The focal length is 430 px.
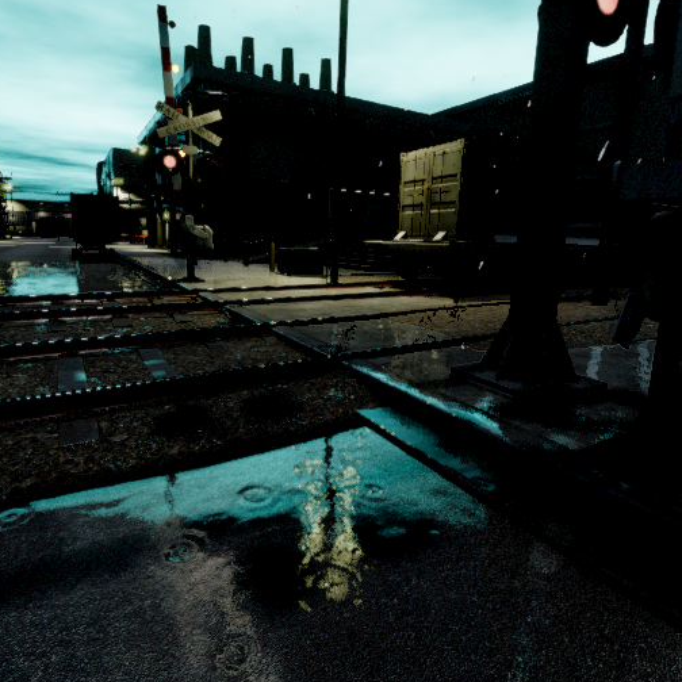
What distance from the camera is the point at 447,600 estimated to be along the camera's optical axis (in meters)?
2.24

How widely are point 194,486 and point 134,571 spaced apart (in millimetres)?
781

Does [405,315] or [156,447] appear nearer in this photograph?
[156,447]

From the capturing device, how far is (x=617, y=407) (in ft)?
13.7

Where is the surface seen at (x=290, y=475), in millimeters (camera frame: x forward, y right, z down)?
(3222, -376, 969)

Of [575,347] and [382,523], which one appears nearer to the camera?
[382,523]

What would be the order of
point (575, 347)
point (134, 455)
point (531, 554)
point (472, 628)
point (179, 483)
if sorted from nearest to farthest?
point (472, 628)
point (531, 554)
point (179, 483)
point (134, 455)
point (575, 347)

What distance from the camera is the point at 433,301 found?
1080 centimetres

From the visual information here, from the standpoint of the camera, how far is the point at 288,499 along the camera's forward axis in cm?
293

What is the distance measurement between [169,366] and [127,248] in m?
39.2

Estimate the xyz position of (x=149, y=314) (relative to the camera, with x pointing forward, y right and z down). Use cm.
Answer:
(791, -360, -51)

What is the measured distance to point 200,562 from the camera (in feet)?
7.71

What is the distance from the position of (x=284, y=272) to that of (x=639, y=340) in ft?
38.9

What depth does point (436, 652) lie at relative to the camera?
6.44 feet

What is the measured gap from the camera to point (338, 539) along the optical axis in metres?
2.60

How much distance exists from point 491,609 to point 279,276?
1438 centimetres

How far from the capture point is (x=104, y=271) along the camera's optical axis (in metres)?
18.3

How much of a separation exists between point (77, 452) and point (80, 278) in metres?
14.7

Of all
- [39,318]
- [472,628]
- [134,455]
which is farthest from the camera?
[39,318]

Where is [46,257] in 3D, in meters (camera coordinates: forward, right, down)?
(25.89, -18.55, -5.27)

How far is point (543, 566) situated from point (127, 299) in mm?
9427

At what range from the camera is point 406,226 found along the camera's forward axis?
44.2 feet

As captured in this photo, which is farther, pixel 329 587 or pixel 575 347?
pixel 575 347
